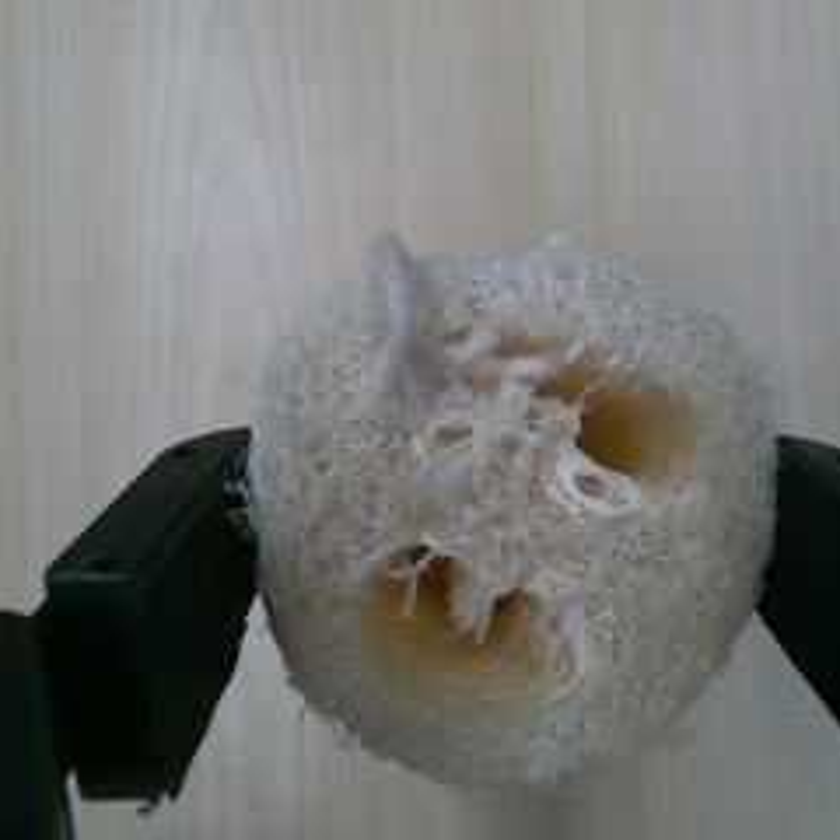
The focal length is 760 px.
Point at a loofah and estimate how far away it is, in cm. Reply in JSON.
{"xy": [509, 456], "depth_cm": 7.0}
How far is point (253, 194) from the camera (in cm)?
16.6
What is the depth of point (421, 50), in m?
0.164
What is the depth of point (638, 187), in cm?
16.0
